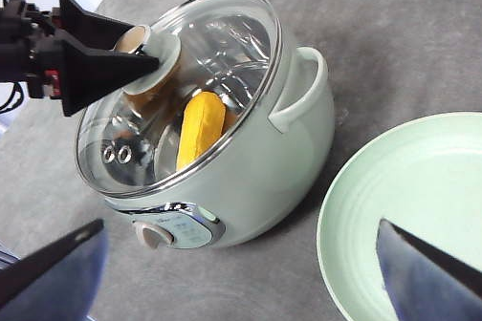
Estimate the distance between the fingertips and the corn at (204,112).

327 mm

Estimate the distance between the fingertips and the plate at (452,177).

281 mm

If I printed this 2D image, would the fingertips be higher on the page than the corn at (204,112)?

no

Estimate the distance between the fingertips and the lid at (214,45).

378 mm

